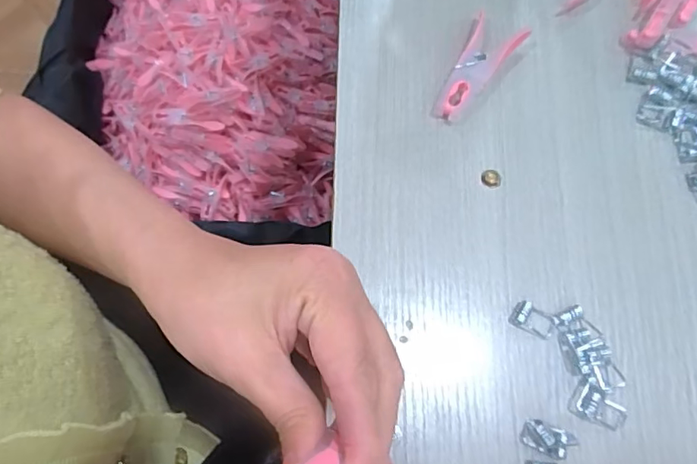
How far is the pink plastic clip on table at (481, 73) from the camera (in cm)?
32.1
